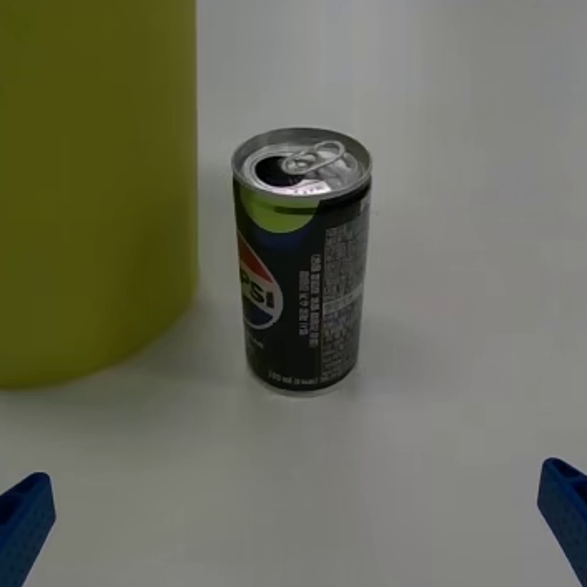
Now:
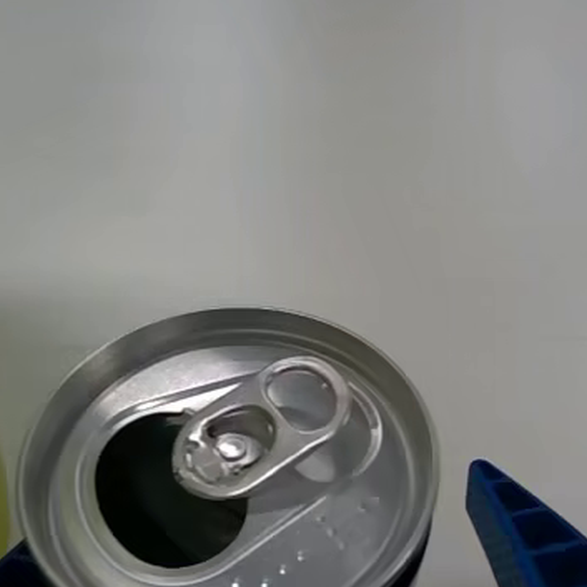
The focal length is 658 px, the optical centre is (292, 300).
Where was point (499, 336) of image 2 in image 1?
[493, 221]
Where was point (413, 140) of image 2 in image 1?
[476, 102]
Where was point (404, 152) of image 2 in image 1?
[467, 109]
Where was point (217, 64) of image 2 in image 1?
[343, 37]
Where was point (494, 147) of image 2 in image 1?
[536, 111]
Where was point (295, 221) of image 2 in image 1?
[378, 146]
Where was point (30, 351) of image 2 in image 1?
[206, 200]
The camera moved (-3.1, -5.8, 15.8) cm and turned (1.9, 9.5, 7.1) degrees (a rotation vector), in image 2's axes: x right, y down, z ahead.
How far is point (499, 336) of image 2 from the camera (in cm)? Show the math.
In image 1: (493, 221)
Lens distortion: small
Without the rotation = (493, 221) rotated by (-1.9, -9.5, -7.1) degrees = (369, 229)
Disparity in x = 369 - 499 = -130 px
Pixels from centre = 369 - 292 = 77 px
Depth = (focal length * move right - pixels from centre * move ahead) / disparity = (658 * (-3.1) - 77 * 15.8) / (-130) = (-2039.8 - 1216.6) / (-130) = -3256.4 / (-130) = 25.0 cm
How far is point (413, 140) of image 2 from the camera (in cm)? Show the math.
In image 1: (476, 102)
Lens distortion: small
Without the rotation = (476, 102) rotated by (-1.9, -9.5, -7.1) degrees = (338, 117)
Disparity in x = 338 - 413 = -75 px
Pixels from centre = 338 - 292 = 46 px
Depth = (focal length * move right - pixels from centre * move ahead) / disparity = (658 * (-3.1) - 46 * 15.8) / (-75) = (-2039.8 - 726.8) / (-75) = -2766.6 / (-75) = 36.9 cm
